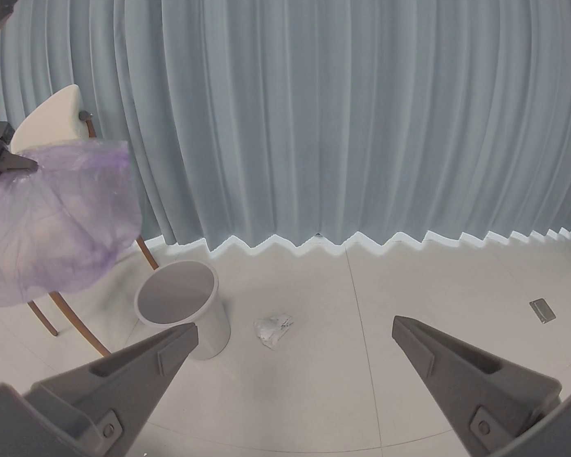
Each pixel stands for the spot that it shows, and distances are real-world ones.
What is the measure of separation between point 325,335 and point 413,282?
0.42 meters

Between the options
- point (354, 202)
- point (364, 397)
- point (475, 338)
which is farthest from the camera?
point (354, 202)

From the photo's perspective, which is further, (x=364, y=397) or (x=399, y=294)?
(x=399, y=294)

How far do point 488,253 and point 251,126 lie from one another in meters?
1.25

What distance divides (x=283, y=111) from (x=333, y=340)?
0.75 meters

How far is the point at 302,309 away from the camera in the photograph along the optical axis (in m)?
0.70

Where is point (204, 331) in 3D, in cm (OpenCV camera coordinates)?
(-20.6, 25.9, 49.0)

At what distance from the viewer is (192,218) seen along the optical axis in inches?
38.07

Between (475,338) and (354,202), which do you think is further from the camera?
(354,202)

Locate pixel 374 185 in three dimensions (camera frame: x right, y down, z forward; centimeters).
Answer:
(36.1, -17.3, 81.3)

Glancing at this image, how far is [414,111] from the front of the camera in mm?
594

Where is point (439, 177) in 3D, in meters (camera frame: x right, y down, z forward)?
(0.616, -0.203, 0.715)

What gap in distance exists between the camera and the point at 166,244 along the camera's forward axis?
106.1 cm

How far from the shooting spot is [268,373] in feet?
1.73

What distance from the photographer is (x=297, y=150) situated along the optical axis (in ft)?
2.35

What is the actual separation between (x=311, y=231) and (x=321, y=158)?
330 millimetres

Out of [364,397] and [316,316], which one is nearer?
[364,397]

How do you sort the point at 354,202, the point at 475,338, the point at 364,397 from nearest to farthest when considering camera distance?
the point at 364,397 < the point at 475,338 < the point at 354,202

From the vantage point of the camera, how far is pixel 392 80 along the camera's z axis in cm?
57.1

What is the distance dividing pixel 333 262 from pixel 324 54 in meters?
0.79

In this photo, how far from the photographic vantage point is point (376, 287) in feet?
2.45

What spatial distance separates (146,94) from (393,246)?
1.22 m

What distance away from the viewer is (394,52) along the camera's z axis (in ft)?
1.70
